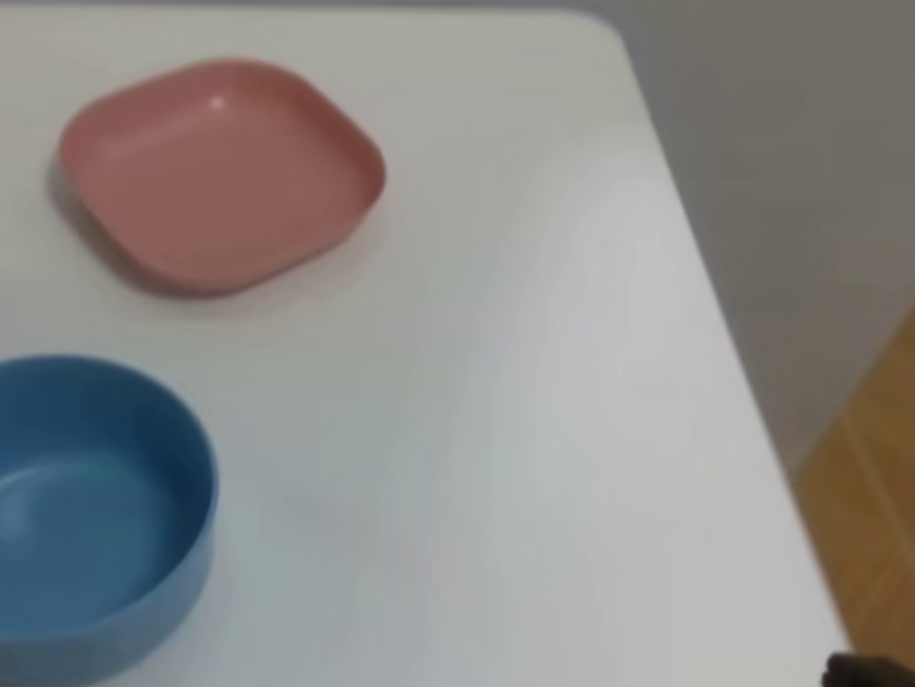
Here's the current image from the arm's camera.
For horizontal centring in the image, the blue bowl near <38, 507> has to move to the right.
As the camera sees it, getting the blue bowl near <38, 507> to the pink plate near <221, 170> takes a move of 5.4 cm to the right, 15.6 cm up and 13.6 cm forward.
